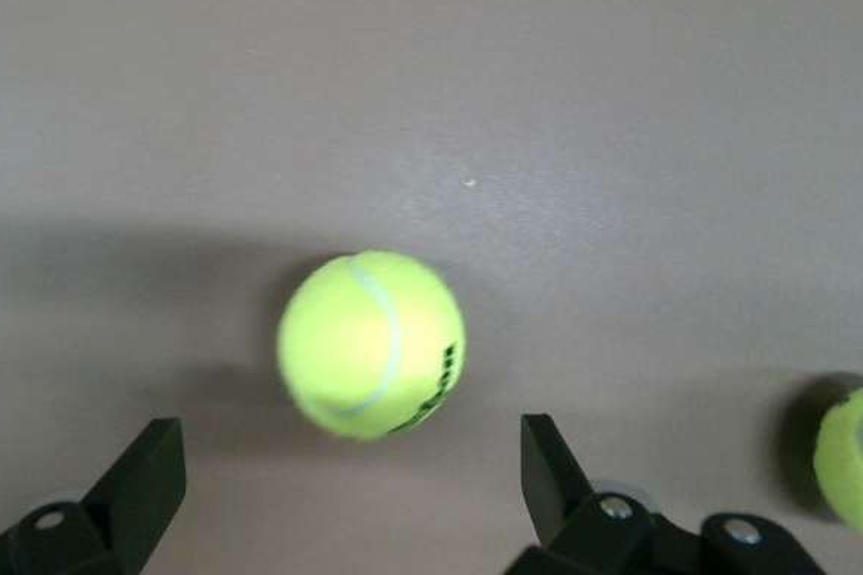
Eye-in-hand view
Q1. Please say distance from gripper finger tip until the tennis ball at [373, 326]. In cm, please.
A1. 3.8 centimetres

